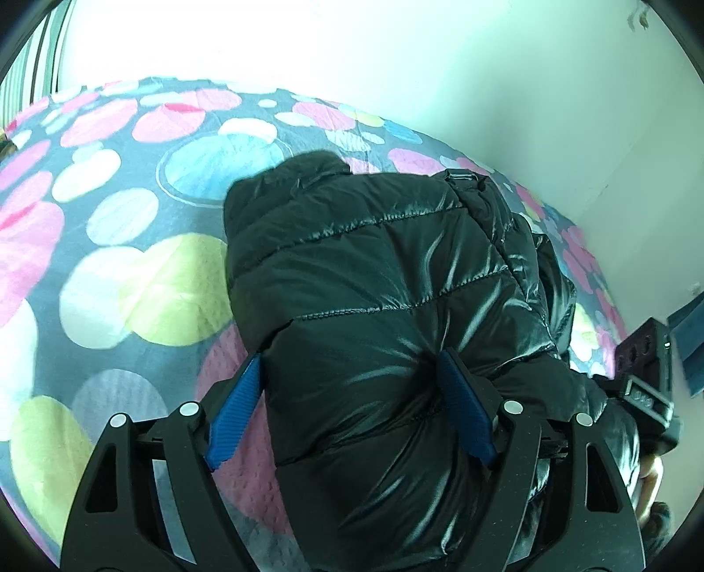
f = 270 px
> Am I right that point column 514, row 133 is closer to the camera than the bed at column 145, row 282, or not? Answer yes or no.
No.
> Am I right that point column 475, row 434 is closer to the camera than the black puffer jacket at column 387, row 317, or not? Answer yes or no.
Yes.
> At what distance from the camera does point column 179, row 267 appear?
18.1cm.
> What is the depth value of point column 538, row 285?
13.4cm.
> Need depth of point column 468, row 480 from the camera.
7.6cm.
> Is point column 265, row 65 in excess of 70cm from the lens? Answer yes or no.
No.
